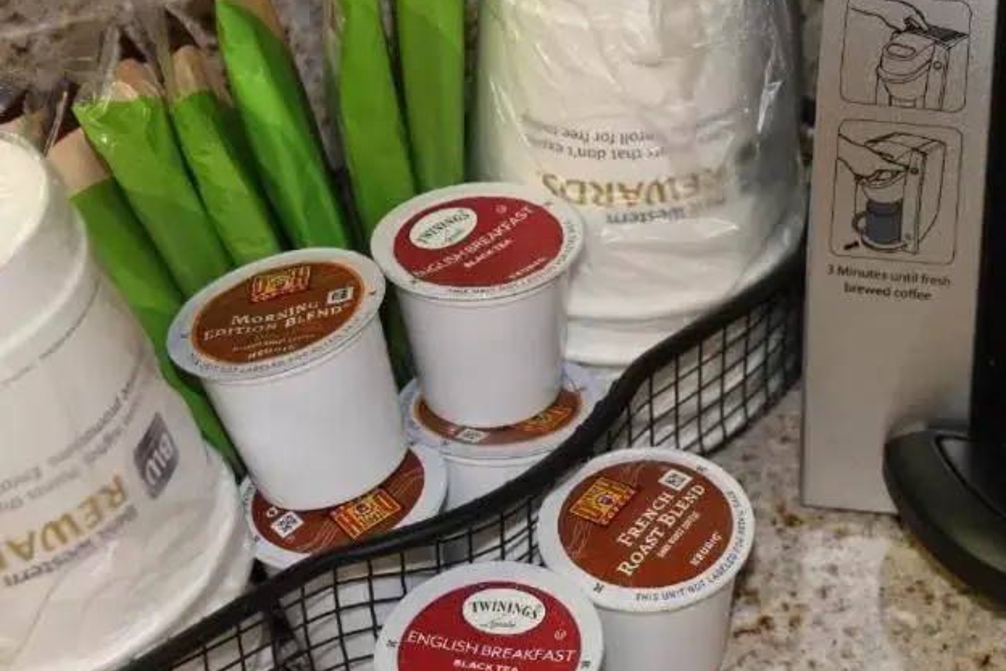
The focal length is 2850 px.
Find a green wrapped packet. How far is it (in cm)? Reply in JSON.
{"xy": [361, 55], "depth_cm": 73.7}
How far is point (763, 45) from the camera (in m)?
0.75
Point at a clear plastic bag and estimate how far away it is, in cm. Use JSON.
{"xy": [640, 66], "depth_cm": 72.6}
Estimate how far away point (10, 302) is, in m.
0.62
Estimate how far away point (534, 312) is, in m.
0.72
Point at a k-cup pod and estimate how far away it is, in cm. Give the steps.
Position in the image: (297, 375)
Endpoints: (255, 262), (347, 497)
Span in pixels = √((347 − 255)² + (497 − 262)²) = 252 px
Physical span ≈ 6.2 cm
Distance from the camera = focal length × physical span / span in pixels = 2850 × 6.2 / 252 = 70.1 cm
